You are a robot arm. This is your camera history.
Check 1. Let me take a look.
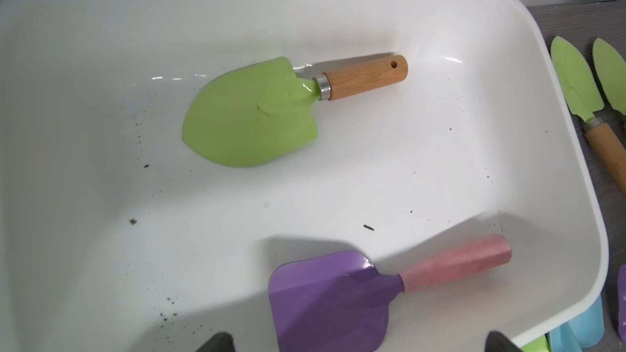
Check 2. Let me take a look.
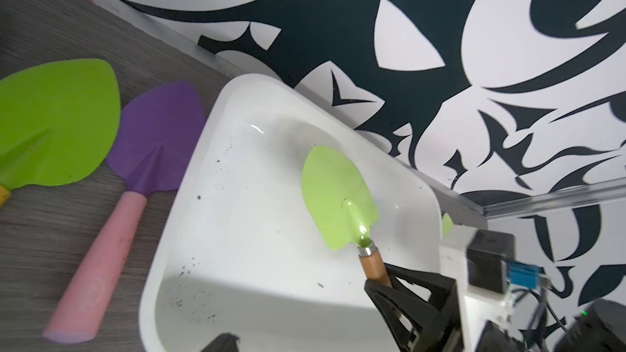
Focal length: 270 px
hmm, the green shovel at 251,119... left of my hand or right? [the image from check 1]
Left.
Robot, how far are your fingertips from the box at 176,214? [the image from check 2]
About 0.162 m.
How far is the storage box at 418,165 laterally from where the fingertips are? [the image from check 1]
Right by 0.060 m.
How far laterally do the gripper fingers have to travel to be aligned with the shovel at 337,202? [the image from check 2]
Left by 0.014 m.
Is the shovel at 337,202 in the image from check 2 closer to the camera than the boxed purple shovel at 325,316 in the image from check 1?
No.
